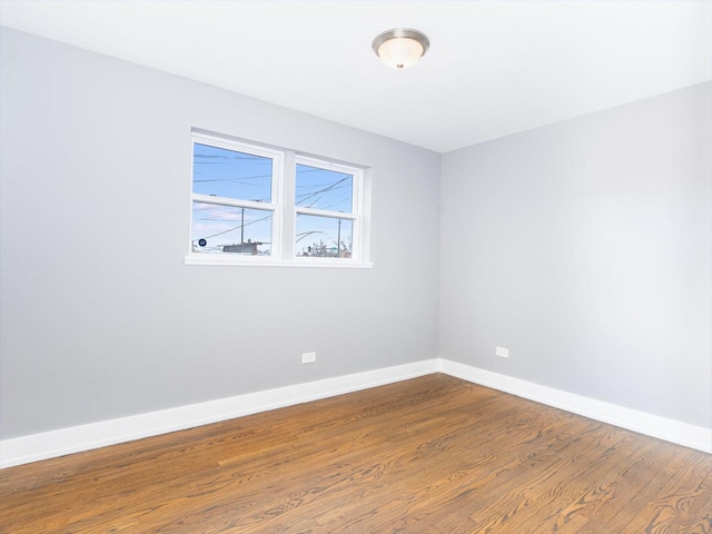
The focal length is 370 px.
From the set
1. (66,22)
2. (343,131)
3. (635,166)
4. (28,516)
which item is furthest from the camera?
(343,131)

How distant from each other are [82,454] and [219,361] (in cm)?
98

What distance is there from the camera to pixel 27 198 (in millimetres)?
2250

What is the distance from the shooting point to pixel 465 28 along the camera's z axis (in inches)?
83.7

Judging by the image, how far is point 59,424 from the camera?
2.33m

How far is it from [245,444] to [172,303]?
1.13m

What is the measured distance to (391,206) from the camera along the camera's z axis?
399cm

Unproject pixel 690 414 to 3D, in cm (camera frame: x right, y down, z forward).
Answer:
(239, 105, 266)

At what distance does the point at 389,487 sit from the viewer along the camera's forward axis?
2.06 metres

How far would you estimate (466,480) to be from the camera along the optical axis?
2158 millimetres

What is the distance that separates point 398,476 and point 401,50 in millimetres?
2532

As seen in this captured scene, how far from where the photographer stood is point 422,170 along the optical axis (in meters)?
4.28

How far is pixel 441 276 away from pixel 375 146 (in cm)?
170

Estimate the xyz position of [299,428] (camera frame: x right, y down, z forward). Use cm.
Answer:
(-42, 122, 280)

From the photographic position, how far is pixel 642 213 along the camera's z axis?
291 cm

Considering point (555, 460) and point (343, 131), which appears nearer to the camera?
point (555, 460)

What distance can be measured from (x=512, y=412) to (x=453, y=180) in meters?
2.54

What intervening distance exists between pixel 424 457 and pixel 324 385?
1333 millimetres

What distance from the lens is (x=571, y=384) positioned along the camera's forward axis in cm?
330

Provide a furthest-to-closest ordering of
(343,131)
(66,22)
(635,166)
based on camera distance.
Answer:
(343,131) → (635,166) → (66,22)

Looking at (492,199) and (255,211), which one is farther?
(492,199)

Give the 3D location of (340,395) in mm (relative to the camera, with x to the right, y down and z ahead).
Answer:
(-144, 1230, 3555)
